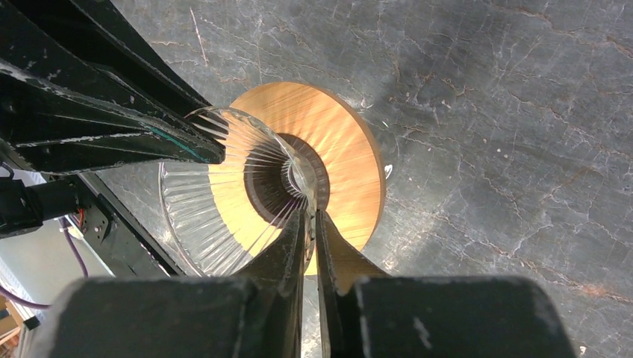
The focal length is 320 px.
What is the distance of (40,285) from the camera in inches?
29.26

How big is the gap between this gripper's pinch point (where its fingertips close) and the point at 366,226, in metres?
0.040

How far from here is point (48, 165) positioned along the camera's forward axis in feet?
0.466

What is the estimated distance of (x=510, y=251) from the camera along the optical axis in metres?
0.280

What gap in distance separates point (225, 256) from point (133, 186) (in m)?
0.369

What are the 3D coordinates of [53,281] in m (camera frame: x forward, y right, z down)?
(0.709, -0.583, 0.227)

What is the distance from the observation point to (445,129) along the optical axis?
0.282 m

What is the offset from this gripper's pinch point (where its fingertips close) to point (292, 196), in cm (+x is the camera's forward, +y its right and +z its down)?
(5.6, -1.3, -0.7)

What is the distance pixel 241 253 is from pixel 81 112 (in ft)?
0.405

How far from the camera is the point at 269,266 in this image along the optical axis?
0.084 meters

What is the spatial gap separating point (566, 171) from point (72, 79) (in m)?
0.313

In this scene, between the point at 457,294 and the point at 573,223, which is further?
the point at 573,223

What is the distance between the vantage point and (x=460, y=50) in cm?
26.3

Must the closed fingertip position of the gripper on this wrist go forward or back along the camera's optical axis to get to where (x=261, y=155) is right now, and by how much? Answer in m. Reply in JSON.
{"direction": "forward", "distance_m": 0.046}

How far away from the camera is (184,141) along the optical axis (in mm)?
145

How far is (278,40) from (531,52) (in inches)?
8.98

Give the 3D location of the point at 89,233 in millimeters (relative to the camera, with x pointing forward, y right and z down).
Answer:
(583, -414, 99)

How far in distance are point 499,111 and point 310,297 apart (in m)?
0.285

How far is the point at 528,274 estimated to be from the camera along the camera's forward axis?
27.8 cm

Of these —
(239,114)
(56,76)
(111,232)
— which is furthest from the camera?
(111,232)

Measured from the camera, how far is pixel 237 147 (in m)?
0.189

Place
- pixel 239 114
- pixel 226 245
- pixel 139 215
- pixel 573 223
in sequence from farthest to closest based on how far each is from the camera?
pixel 139 215, pixel 573 223, pixel 226 245, pixel 239 114

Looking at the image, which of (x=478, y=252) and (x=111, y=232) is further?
(x=111, y=232)

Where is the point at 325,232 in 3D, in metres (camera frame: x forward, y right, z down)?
(0.114, 0.004, 0.019)

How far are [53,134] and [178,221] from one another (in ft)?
0.326

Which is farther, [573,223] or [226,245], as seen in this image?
[573,223]

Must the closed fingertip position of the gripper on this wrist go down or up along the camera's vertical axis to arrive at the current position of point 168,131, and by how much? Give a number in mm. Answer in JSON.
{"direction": "up", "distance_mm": 38}
